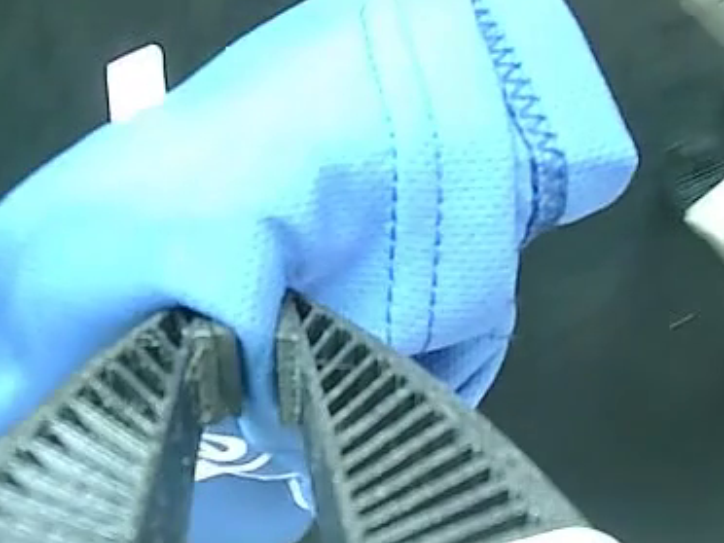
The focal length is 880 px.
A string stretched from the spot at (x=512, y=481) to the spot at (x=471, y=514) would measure 0.6 cm.
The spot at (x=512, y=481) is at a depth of 9.3 cm.
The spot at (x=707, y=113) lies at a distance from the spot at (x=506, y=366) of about 11.2 cm.
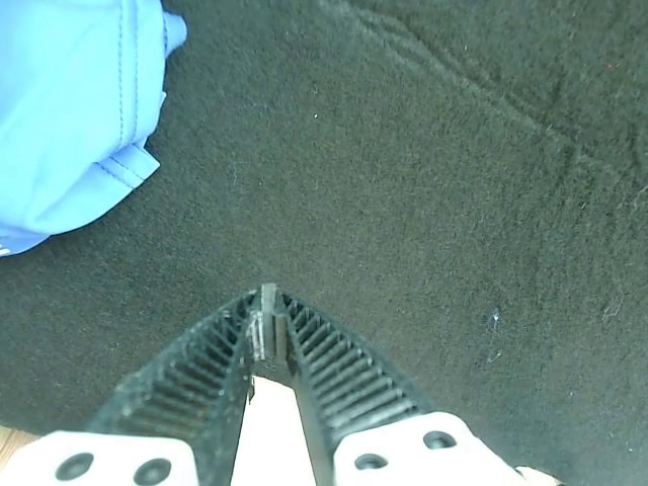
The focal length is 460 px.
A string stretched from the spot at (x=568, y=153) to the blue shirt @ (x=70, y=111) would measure 22.1 cm.
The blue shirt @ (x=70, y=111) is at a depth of 16.0 cm.
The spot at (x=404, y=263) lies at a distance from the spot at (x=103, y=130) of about 15.5 cm.
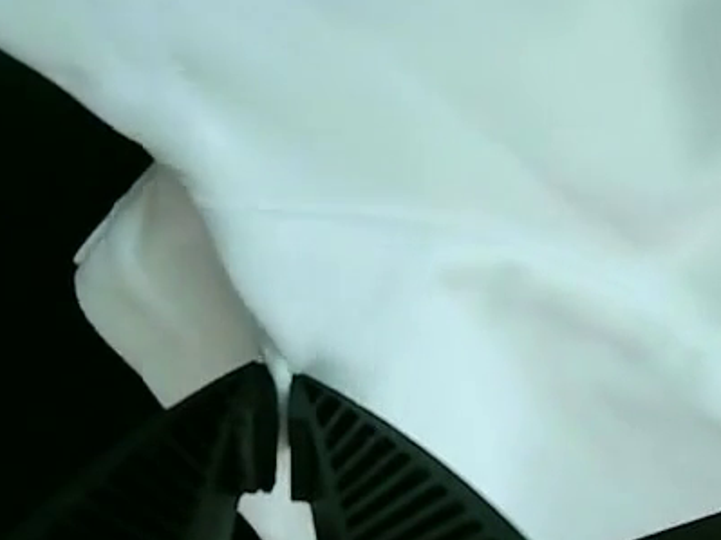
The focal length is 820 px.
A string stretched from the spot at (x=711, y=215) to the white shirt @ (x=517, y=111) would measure 4.3 cm.
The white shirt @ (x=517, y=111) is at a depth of 14.9 cm.
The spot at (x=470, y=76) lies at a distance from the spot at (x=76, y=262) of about 8.3 cm.
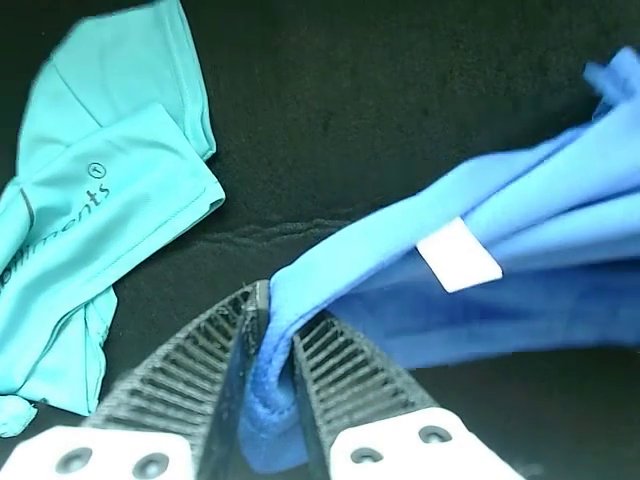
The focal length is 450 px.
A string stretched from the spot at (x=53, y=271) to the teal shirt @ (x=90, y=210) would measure 5.0 cm.
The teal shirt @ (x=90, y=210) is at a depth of 32.6 cm.
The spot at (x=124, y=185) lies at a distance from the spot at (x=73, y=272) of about 7.3 cm.
